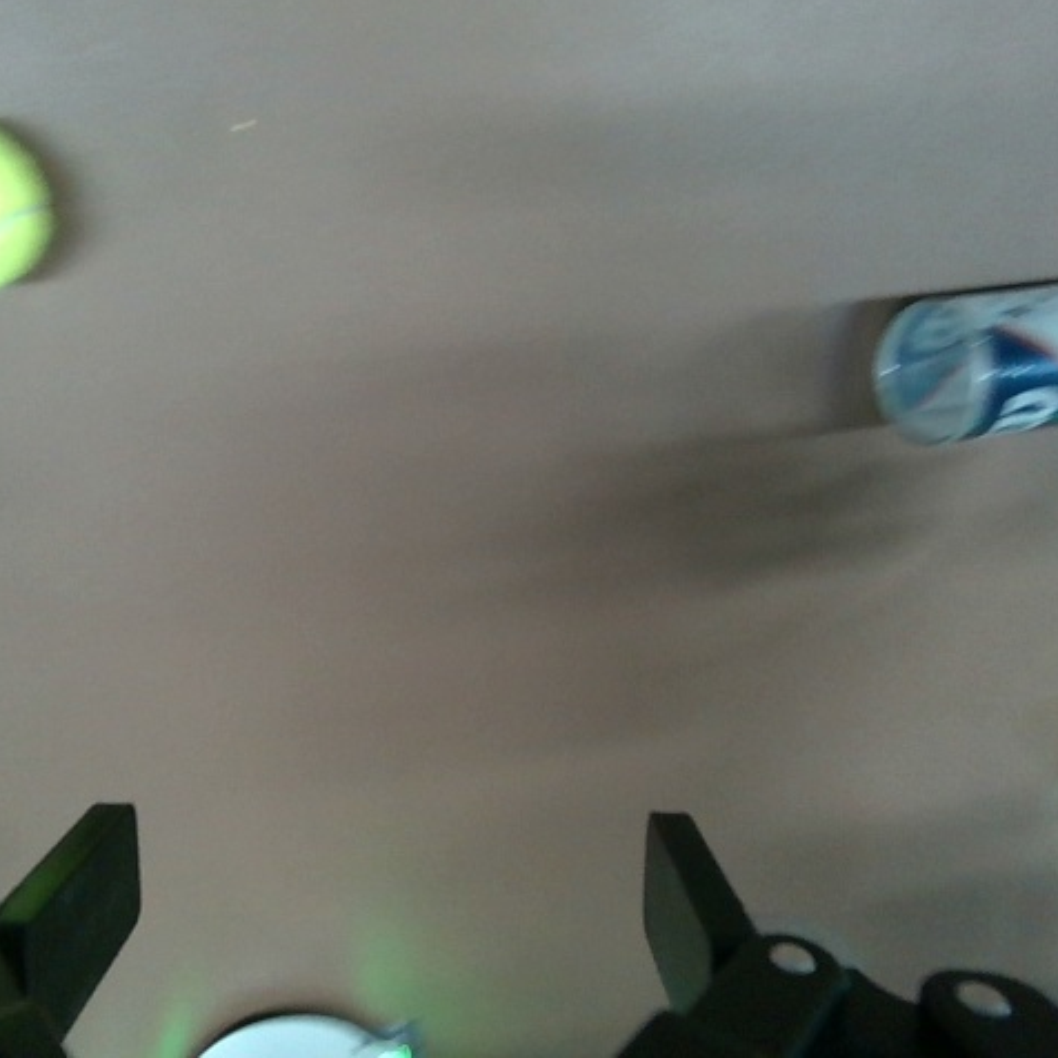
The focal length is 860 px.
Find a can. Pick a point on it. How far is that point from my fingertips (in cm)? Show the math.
Where the fingertips would meet: pixel (392, 859), depth ≈ 16.4 cm
Can: pixel (981, 363), depth ≈ 42.4 cm
Ahead = object depth - fingertip depth = 42.4 - 16.4 = 26.0 cm
Right of the fingertips ≈ 27.5 cm
Down from the fingertips ≈ -14.7 cm
Total distance = √(ahead² + right² + down²) = √(26.0² + 27.5² + (-14.7)²) = 40.6 cm
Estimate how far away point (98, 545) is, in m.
0.456
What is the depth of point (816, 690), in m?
0.588
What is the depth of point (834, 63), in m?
0.409
